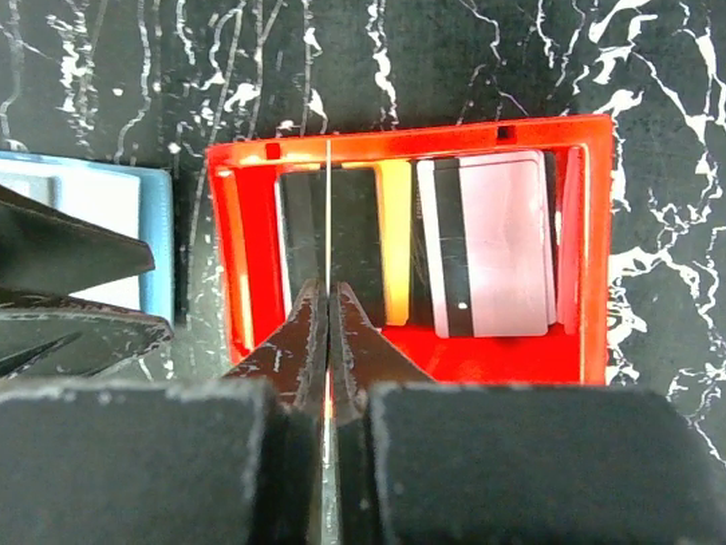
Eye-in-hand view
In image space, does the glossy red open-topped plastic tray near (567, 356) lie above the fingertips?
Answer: No.
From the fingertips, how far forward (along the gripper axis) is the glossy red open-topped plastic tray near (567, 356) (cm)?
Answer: 3 cm.
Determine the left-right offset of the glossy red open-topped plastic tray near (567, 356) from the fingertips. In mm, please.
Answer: 108 mm right.
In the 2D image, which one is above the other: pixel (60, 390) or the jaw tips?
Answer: The jaw tips.
